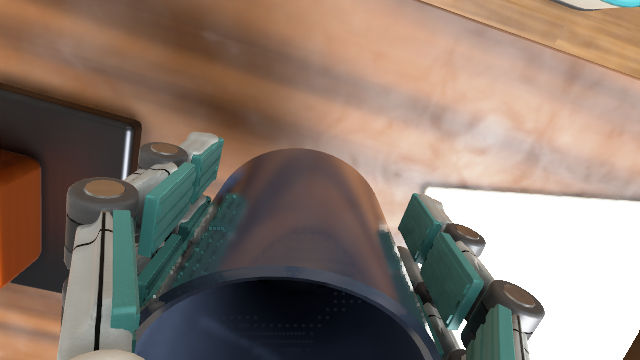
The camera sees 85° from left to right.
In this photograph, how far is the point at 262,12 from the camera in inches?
8.32

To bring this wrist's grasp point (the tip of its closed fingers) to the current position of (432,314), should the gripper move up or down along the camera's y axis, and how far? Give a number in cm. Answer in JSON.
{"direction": "down", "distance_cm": 2.8}

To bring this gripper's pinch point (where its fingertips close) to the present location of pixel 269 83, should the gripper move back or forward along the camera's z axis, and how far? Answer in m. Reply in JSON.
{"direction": "forward", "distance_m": 0.080}

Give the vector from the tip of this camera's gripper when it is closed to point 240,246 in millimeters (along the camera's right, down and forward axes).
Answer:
(-14, -4, -59)

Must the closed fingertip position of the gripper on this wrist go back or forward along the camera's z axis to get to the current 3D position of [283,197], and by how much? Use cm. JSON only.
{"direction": "back", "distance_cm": 3.5}

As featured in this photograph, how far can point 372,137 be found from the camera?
0.24m

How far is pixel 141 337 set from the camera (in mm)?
93

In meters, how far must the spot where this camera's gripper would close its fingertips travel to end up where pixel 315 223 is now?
0.05

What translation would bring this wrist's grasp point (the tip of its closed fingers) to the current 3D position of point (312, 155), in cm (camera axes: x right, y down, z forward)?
(0.3, -3.1, 0.8)

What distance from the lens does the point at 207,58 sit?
0.725 ft

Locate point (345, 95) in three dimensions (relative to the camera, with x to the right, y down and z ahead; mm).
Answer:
(17, -56, 232)

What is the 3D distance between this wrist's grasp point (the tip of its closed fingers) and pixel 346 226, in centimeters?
4.6

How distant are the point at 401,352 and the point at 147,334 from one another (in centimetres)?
8.2

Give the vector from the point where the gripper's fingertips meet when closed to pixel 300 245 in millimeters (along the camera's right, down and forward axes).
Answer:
(1, -4, -60)

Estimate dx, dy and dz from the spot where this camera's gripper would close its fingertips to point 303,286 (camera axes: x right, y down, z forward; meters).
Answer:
(-0.003, 0.038, 0.046)

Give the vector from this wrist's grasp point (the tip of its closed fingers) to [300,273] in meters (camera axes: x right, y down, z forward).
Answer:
(0.002, 0.001, -0.068)

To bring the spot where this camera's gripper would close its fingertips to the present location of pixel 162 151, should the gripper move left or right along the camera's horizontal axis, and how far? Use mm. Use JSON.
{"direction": "left", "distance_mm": 45}

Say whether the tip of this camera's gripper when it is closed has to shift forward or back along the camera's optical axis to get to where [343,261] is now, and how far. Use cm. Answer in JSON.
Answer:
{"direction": "back", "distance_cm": 6.1}

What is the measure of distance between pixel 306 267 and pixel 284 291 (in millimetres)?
122

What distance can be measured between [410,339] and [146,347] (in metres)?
0.08
